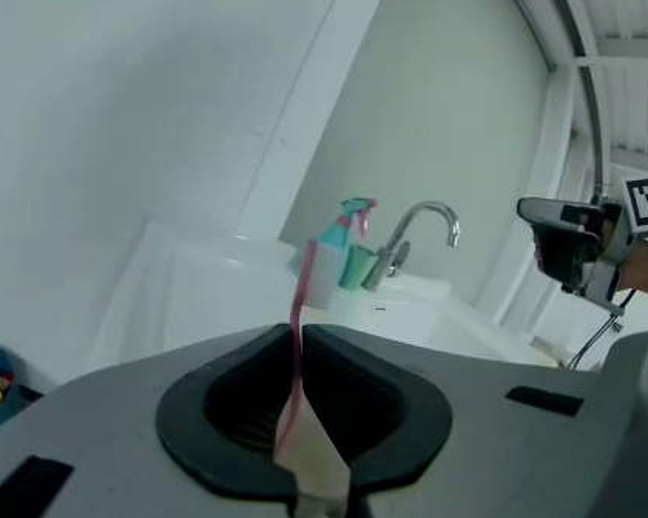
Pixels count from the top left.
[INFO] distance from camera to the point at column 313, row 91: 37.5 cm.
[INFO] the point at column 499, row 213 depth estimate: 116.8 cm.
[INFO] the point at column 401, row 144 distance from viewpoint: 69.0 cm.
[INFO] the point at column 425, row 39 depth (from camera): 56.1 cm.
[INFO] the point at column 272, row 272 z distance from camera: 47.0 cm.
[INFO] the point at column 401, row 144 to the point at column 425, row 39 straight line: 40.0 cm.
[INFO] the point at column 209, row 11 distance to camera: 22.7 cm.
